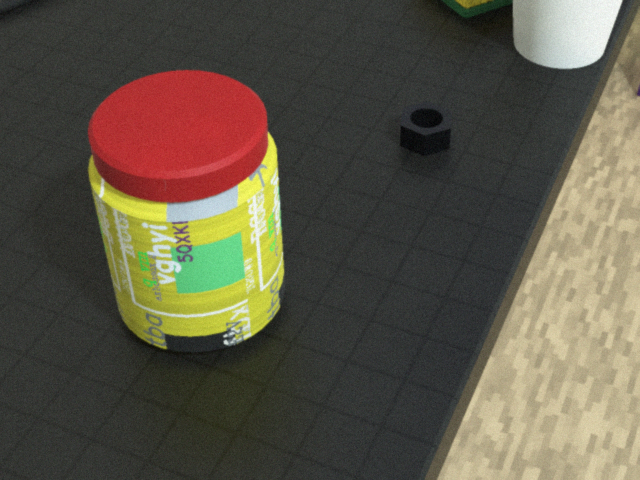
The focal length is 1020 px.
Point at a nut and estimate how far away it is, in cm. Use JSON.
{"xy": [425, 128], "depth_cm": 52.0}
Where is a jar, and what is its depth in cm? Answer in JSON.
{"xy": [188, 208], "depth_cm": 37.5}
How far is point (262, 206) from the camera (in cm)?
39.3
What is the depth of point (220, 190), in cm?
37.4
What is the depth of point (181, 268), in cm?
39.1
